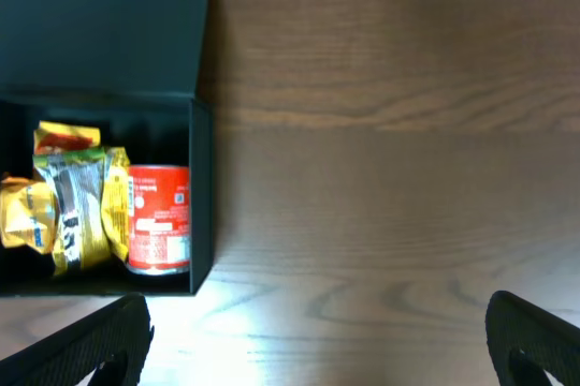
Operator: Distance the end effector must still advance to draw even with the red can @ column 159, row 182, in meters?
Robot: About 0.221m.
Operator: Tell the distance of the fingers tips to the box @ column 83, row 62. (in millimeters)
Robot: roughly 317mm
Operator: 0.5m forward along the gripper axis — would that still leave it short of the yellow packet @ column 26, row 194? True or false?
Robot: False
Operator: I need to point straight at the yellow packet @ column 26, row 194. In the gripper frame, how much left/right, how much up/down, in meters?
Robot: You'd move 0.264m to the left and 0.063m down.
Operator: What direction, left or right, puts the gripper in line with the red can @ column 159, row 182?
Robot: Pretty sure it's left.
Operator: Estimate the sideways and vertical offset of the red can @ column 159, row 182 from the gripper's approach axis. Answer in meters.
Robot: Shift 0.142m to the left and 0.054m down.
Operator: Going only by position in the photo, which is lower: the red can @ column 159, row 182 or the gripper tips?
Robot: The gripper tips are lower in the photo.
